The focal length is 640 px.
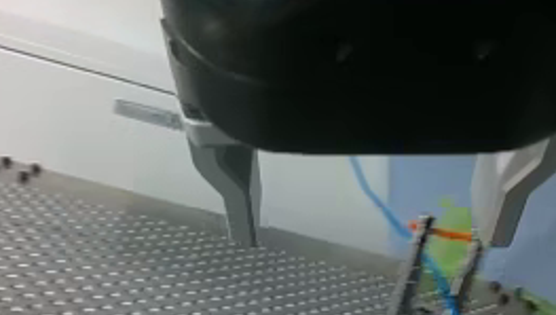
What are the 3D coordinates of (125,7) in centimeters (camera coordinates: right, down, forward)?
(-29.4, -28.9, 130.2)

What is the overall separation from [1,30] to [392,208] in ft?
2.404

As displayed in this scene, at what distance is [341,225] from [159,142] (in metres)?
0.354

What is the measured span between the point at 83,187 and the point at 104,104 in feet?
1.631

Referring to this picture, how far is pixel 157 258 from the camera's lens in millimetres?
548

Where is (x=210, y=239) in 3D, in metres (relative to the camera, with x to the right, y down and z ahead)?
(-0.065, 0.079, 0.615)

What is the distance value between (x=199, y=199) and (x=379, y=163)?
1.095 ft

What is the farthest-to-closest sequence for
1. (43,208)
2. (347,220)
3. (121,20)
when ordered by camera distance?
(121,20) → (347,220) → (43,208)

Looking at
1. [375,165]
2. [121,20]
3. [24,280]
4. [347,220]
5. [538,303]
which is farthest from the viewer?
[121,20]

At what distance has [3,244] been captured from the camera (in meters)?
0.507

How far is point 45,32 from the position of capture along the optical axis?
1.243m

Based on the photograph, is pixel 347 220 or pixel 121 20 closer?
pixel 347 220

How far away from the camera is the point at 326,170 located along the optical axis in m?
1.135

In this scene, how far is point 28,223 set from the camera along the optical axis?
1.822ft

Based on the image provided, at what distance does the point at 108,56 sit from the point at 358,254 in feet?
2.300

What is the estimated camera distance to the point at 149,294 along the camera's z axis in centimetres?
48.3

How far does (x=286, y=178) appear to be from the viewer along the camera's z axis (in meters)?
1.139

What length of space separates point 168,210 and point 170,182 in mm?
510

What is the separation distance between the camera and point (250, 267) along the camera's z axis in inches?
22.68

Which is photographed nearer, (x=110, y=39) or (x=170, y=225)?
(x=170, y=225)

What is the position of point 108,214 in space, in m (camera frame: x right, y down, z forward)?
(-0.159, 0.054, 0.615)

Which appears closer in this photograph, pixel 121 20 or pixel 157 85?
pixel 157 85

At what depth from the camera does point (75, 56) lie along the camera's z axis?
3.735 feet
